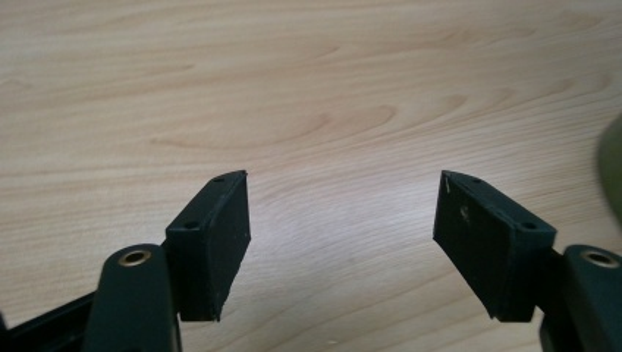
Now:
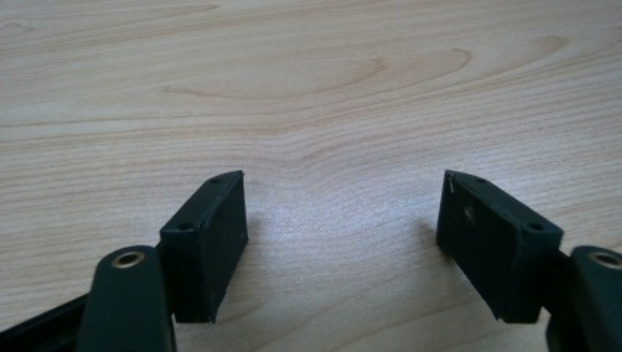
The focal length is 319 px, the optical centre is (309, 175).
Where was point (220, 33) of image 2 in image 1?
[196, 90]
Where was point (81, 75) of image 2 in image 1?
[79, 128]
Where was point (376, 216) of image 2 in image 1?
[319, 241]
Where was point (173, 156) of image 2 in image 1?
[162, 198]
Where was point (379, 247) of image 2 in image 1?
[320, 264]
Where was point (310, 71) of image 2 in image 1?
[270, 124]
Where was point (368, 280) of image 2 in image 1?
[312, 289]
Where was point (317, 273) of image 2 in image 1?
[275, 286]
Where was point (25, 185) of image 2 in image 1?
[39, 225]
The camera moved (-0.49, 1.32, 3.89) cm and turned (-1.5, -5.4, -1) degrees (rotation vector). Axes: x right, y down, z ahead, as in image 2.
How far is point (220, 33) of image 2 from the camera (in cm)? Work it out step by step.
Same point in image 1: (196, 90)
Lens distortion: small
Without the rotation = (196, 90) rotated by (1.5, 5.4, 1) degrees = (230, 82)
Shift in y = 82 - 33 = 49 px
Pixels from centre = 82 - 175 = -93 px
Depth = (focal length * move down - pixels from centre * move ahead) / shift = (319 * 1.32 - (-93) * 3.89) / 49 = (421.08 - (-361.77)) / 49 = 782.85 / 49 = 16.0 cm
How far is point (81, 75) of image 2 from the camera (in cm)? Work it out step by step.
Same point in image 1: (79, 128)
Lens distortion: small
Without the rotation = (79, 128) rotated by (1.5, 5.4, 1) degrees = (122, 119)
Shift in y = 119 - 75 = 44 px
Pixels from centre = 119 - 175 = -56 px
Depth = (focal length * move down - pixels from centre * move ahead) / shift = (319 * 1.32 - (-56) * 3.89) / 44 = (421.08 - (-217.84)) / 44 = 638.92 / 44 = 14.5 cm
